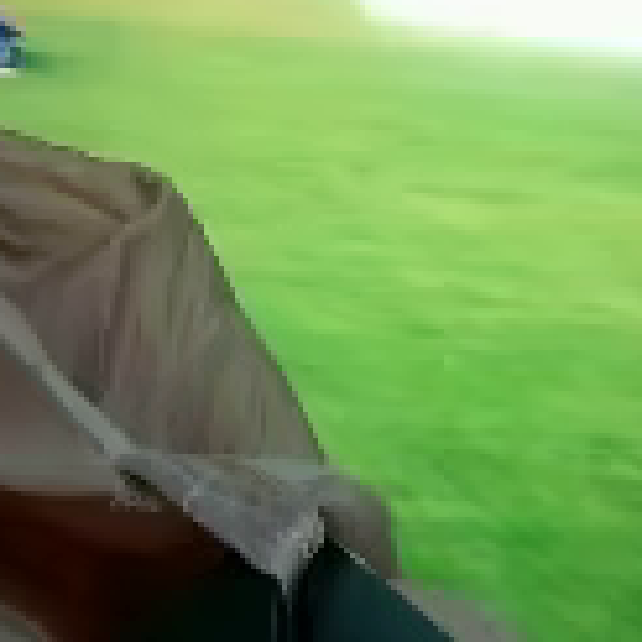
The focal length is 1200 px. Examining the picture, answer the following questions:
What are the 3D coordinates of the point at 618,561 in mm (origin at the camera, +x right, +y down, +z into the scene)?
(118, 95, 471)

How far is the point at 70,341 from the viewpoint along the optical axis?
0.47m

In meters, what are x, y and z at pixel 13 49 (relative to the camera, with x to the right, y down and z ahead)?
(-0.129, -0.113, 0.511)

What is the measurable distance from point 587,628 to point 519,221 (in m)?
0.17

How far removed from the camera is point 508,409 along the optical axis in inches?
19.07

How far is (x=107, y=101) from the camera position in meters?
0.51

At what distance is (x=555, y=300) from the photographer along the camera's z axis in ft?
1.61

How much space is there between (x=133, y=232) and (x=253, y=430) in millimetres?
92

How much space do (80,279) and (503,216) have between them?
0.17 metres

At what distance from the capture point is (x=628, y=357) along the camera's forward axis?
486 millimetres

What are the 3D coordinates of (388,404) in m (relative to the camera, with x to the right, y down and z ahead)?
(0.028, 0.034, 0.486)

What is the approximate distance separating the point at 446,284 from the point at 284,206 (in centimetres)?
7.4

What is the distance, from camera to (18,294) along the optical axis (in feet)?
1.54

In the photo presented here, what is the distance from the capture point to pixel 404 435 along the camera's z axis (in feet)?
1.59

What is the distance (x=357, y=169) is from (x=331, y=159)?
0.038 ft

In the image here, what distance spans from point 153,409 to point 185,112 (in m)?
0.13

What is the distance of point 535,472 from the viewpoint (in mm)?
480

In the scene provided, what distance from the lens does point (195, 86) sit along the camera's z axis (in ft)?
1.67
